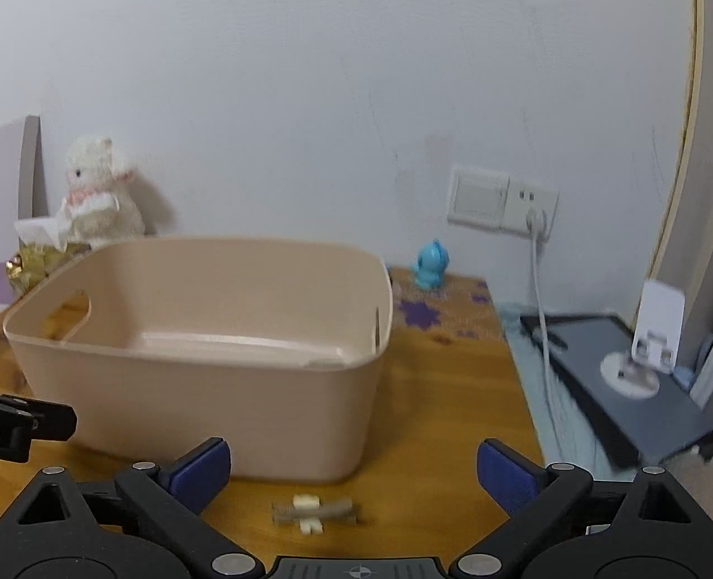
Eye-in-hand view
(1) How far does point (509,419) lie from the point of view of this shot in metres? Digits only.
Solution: 0.363
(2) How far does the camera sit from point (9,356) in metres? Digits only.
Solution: 0.382
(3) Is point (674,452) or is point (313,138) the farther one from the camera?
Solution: point (313,138)
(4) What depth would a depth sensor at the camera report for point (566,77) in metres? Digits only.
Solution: 0.525
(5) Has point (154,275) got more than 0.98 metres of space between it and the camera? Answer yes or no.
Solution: no
